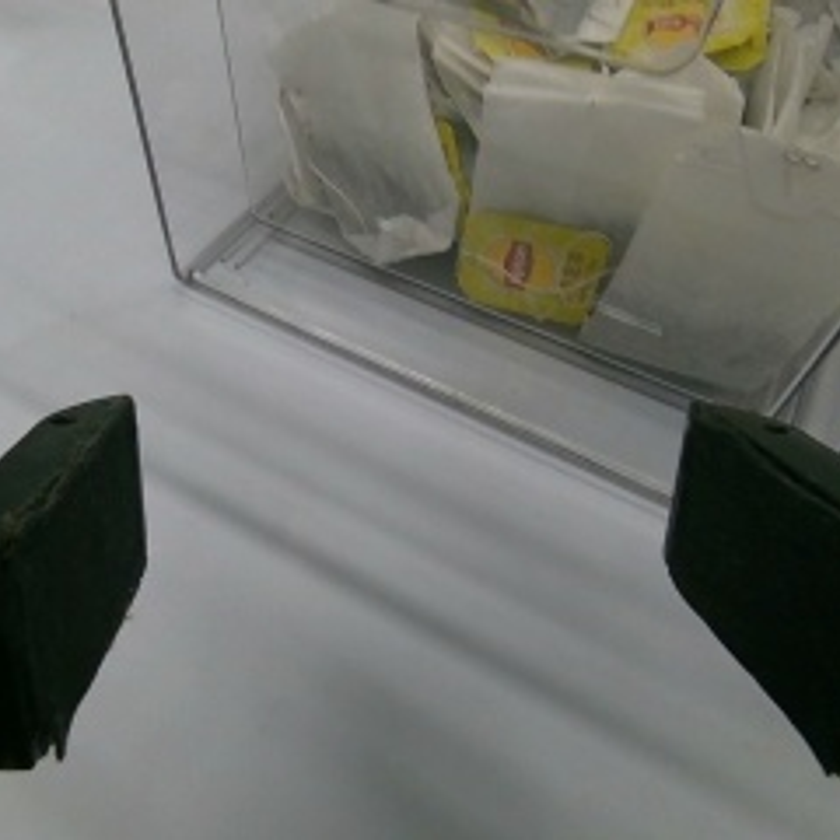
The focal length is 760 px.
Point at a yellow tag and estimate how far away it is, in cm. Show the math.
Position in the image: (530, 264)
Opposite edges: (459, 253), (596, 282)
Apparent span = sqrt((596 - 459)**2 + (282 - 253)**2) = 140 px
True span ~ 3.1 cm
Depth = focal length * true span / apparent span = 760 * 3.1 / 140 = 16.8 cm
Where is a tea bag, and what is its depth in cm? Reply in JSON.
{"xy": [365, 173], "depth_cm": 17.9}
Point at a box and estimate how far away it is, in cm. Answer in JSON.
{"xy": [810, 271], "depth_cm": 13.9}
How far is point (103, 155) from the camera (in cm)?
24.4
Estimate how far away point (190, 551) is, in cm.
16.0
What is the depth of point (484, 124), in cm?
15.2
